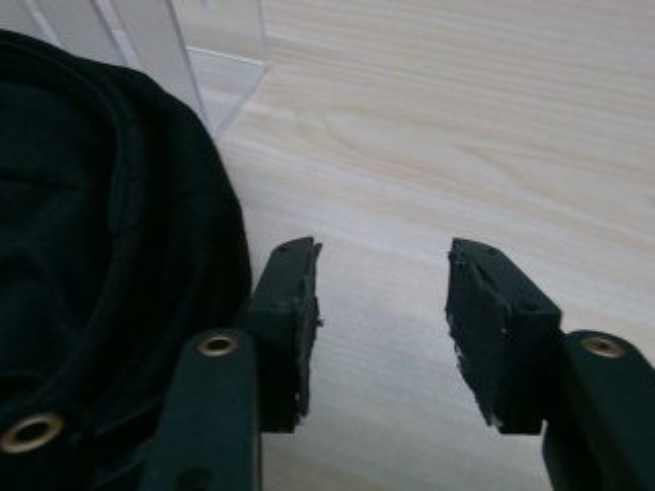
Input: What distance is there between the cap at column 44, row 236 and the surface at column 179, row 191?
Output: It comes to 38 millimetres.
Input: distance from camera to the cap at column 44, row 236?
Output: Its depth is about 121 millimetres.
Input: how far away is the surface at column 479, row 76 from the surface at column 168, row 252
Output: About 204 millimetres.
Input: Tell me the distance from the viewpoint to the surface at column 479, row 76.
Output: Approximately 243 millimetres.
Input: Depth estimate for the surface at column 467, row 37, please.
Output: The depth is 264 millimetres.
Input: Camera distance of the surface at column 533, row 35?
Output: Around 265 millimetres.
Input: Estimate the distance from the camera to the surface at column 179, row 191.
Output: The camera is 120 millimetres from the surface at column 179, row 191.
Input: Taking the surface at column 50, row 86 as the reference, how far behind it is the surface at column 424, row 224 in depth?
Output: Depth difference is 31 millimetres.
